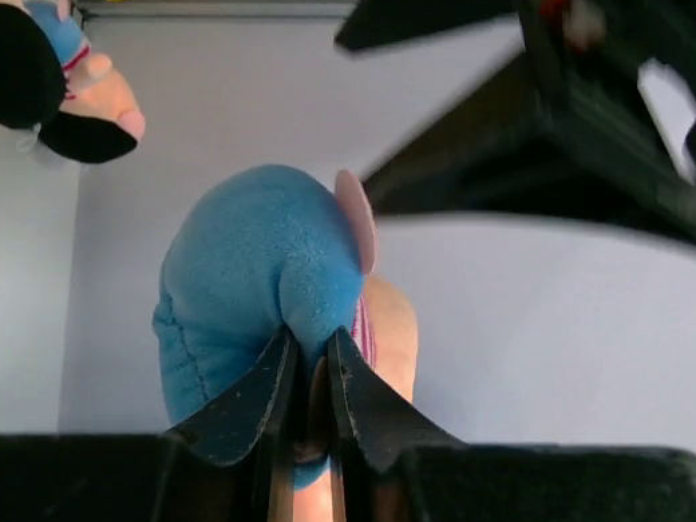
Find the distance between the doll at column 249, row 275 and point column 78, row 52. Tell me briefly. The distance is about 43.3 cm.
Does point column 441, row 146 appear deeper in the image than point column 34, row 260? no
Guess how far the doll at column 249, row 275 is from the lens. Tell me briefly. I'd say 14.2 cm.
distance from camera to point column 687, row 50? Tell me briefly. Maybe 13.9 cm.
What's the range from the camera to point column 70, row 323? Tell me briefly. The camera is 61.8 cm from point column 70, row 323.
I want to know how far point column 78, row 52 is from the camera. Tell me briefly. Estimated at 46.3 cm.
Of point column 110, row 301 and point column 20, row 337, which is a longer way from the camera? Tell me briefly. My answer is point column 110, row 301.
